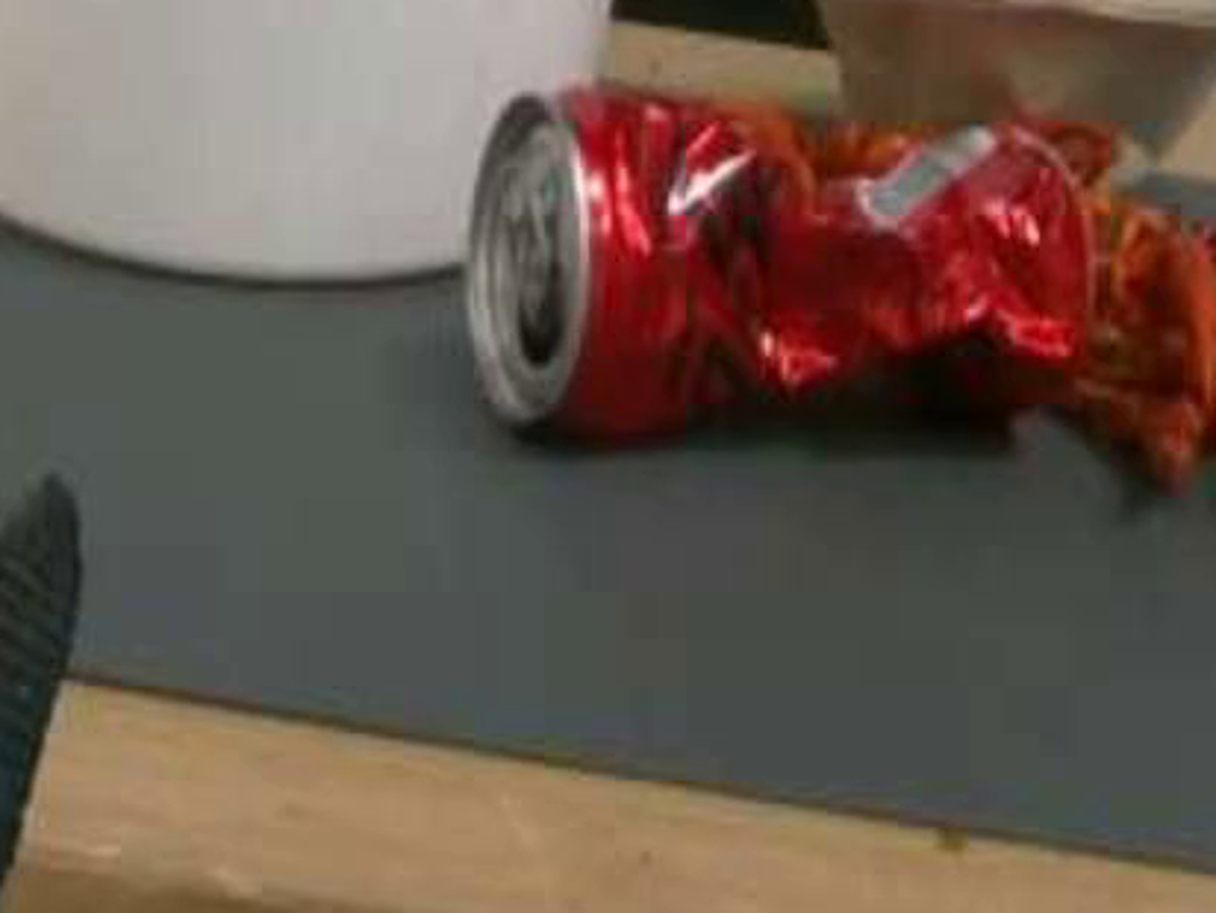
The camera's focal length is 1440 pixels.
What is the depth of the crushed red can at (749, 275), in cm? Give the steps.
Actual size ~ 13.3 cm
Edge pixels: (470, 253), (1089, 302)
Size in pixels = sqrt((1089 - 470)**2 + (302 - 253)**2) = 621 px
Distance from the camera = focal length * actual size / size in pixels = 1440 * 13.3 / 621 = 30.8 cm
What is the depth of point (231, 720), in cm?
20.7
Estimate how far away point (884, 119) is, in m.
0.47
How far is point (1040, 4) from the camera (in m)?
0.42
